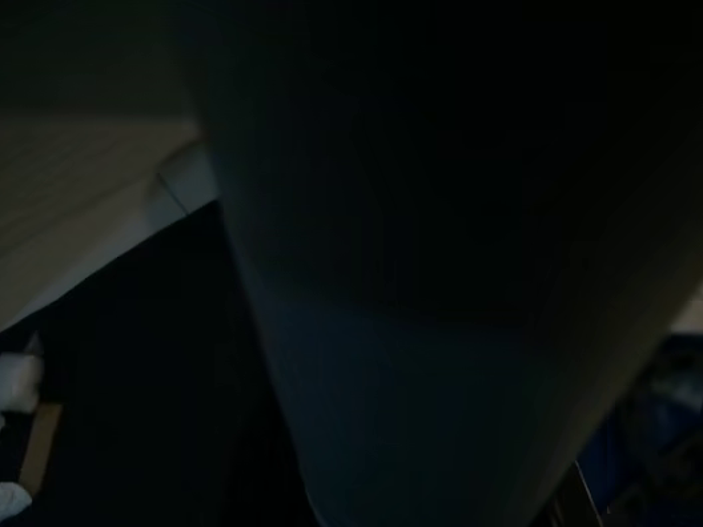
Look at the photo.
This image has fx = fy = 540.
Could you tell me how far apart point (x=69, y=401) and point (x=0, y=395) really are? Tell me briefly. Roughly 95 mm.
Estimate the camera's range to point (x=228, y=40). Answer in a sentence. Its depth is about 80 mm.
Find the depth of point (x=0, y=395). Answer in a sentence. I'd estimate 800 mm.
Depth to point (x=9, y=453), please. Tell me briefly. About 803 mm.
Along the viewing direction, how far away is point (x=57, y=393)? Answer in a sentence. The depth is 847 mm.
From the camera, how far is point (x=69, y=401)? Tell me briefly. Close to 839 mm.
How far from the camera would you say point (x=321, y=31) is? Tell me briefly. Around 50 mm.
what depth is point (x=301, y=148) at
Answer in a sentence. I'd say 79 mm.
